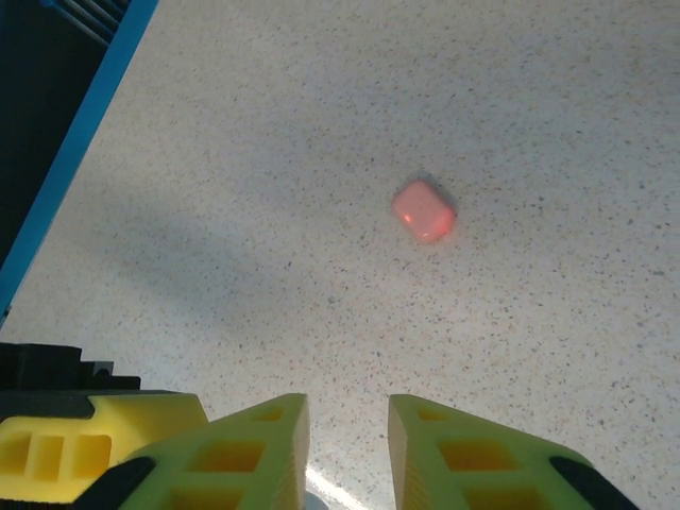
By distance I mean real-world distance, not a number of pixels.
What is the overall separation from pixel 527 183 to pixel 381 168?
0.468ft

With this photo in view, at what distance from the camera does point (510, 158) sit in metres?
0.392

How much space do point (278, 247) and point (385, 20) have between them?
0.285m

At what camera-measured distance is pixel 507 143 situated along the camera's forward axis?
0.396 m

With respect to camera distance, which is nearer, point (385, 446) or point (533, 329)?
point (533, 329)

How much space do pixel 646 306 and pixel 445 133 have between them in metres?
0.234

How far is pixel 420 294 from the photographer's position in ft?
1.304

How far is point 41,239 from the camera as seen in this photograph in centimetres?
60.5

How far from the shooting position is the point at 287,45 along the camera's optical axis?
514 millimetres

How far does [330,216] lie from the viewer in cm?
44.7

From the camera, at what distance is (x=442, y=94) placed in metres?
0.429

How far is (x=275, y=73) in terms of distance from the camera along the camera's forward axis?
512 millimetres

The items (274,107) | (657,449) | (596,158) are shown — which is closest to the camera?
(657,449)

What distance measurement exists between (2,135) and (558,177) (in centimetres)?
71.4

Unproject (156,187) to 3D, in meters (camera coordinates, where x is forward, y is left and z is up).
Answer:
(0.545, 0.243, 0.094)

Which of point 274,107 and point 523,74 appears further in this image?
point 274,107

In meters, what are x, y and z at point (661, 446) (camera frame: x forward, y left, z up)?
(0.311, -0.241, -0.141)

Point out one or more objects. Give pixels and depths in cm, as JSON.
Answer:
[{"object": "bench", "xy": [532, 107], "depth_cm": 39.4}]
